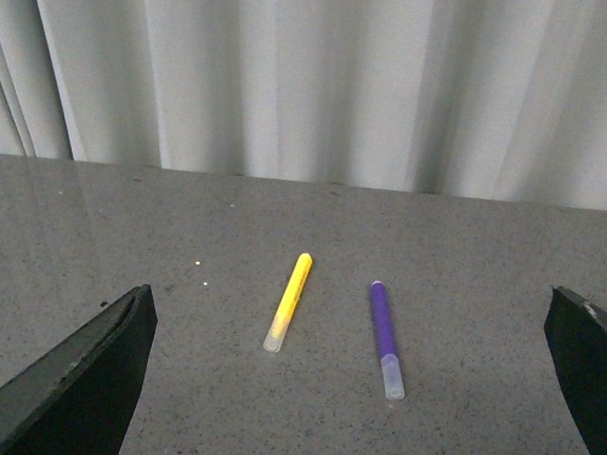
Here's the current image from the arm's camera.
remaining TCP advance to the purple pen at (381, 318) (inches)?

10.6 inches

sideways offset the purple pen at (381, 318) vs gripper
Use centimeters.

6.8 centimeters to the right

